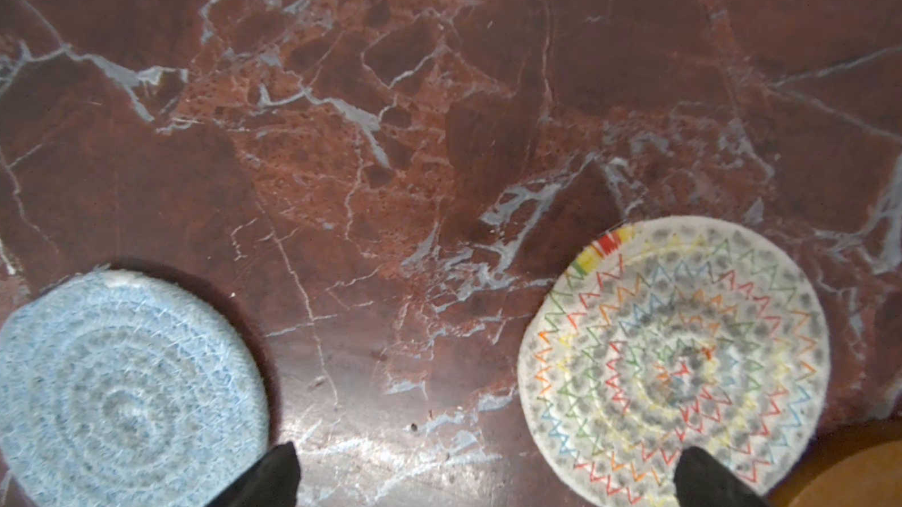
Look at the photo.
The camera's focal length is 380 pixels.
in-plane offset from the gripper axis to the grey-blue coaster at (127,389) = 0.132 metres left, then 0.023 metres down
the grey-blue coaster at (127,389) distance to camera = 0.144 metres
